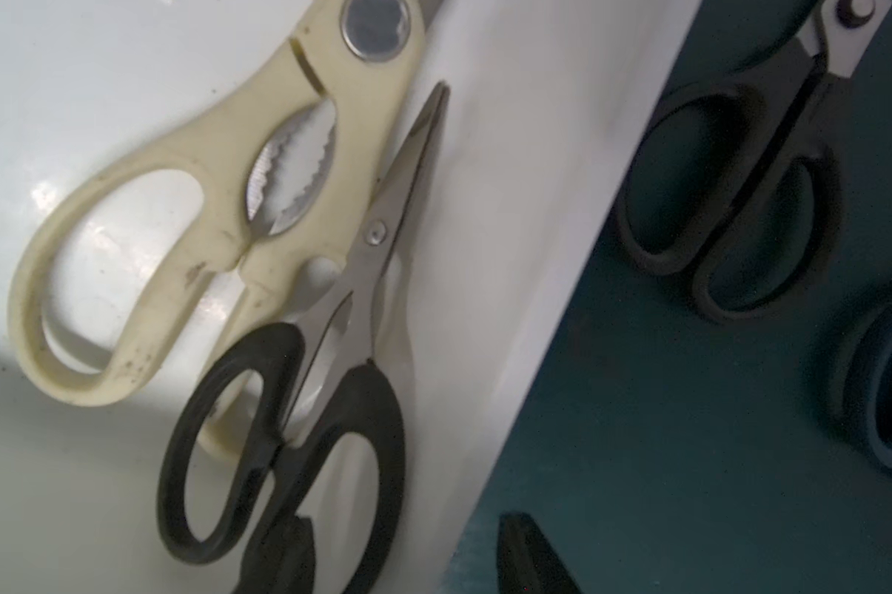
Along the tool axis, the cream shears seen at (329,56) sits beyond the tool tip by 6.0 centimeters.
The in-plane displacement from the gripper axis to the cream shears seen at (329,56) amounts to 1.3 centimeters left and 7.9 centimeters up.
